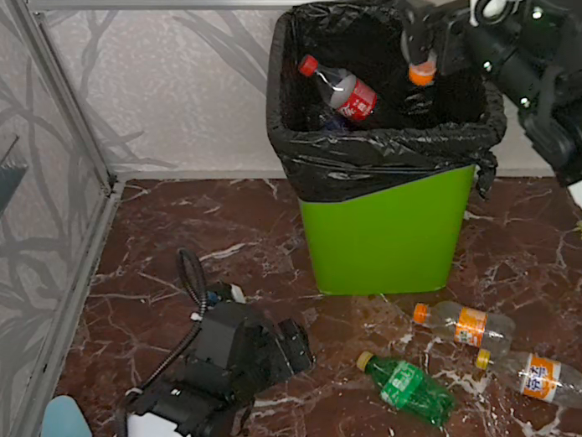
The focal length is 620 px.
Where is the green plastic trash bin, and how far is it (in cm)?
(402, 238), 95.7 cm
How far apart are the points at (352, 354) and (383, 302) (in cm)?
11.3
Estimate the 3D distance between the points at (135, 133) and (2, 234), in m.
0.33
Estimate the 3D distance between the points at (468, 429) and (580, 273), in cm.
36.4
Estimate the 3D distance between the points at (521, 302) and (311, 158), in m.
0.50
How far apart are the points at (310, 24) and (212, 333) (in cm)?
51.9
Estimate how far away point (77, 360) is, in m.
0.99
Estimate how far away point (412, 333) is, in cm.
100.7
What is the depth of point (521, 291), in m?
1.07
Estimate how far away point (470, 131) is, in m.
0.76
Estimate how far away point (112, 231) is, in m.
1.16
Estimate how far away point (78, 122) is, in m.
1.14
